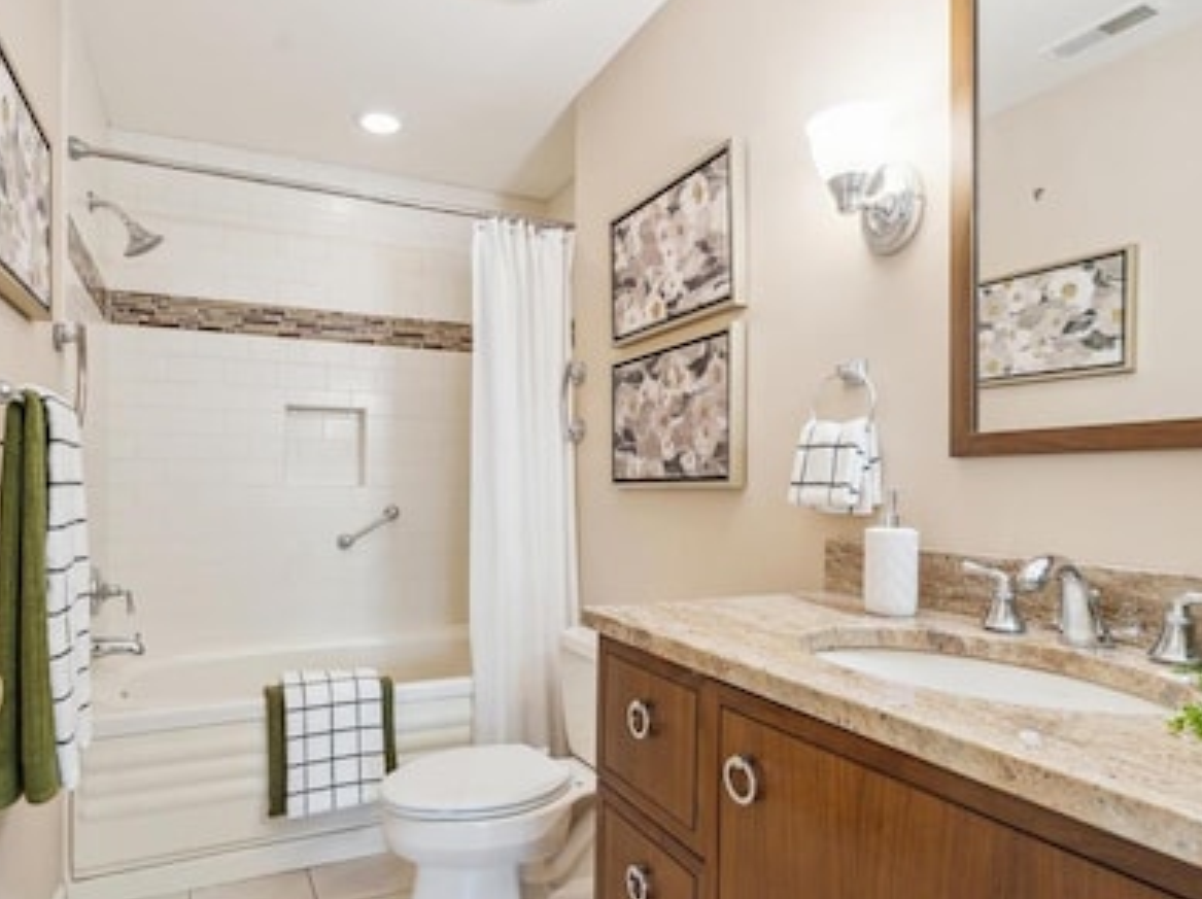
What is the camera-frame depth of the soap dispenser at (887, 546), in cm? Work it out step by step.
Edges: (893, 490), (889, 618)
True span across the line of sight ≈ 20.4 cm
Span in the image = √((893 − 889)² + (618 − 490)²) = 128 px
Focal length ≈ 760 px
Distance = focal length × true span ÷ span in the image = 760 × 20.4 ÷ 128 = 121.1 cm
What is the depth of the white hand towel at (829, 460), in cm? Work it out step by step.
Edges: (835, 419), (835, 513)
True span across the line of sight ≈ 16.9 cm
Span in the image = 513 − 419 = 94 px
Distance = focal length × true span ÷ span in the image = 760 × 16.9 ÷ 94 = 136.6 cm
